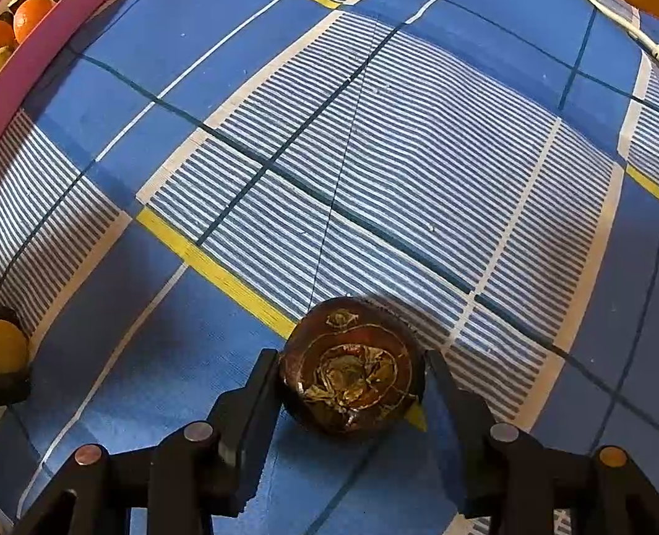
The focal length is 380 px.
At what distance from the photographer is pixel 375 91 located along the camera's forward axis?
16.2 centimetres

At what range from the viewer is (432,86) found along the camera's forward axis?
161mm

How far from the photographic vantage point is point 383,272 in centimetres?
13.5

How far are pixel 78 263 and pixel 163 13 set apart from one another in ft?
0.550

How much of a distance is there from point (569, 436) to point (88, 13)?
1.211 ft

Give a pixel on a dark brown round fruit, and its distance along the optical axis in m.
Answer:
[351,373], 0.102 m

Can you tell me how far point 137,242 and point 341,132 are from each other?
9.7cm

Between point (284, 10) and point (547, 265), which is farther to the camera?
point (284, 10)

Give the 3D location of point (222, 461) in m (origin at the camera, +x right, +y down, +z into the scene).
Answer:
(-0.024, 0.042, 0.073)

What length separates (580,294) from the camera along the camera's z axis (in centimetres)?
12.9

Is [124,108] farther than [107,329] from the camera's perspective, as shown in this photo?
Yes

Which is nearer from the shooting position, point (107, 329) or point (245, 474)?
point (245, 474)

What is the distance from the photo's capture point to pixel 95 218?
0.144m

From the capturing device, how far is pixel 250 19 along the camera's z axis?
18.1cm

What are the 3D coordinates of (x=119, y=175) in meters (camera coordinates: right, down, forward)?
(-0.096, -0.041, 0.151)

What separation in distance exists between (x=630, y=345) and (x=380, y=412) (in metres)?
0.114

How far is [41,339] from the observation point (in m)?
0.125

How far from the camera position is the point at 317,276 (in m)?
0.135
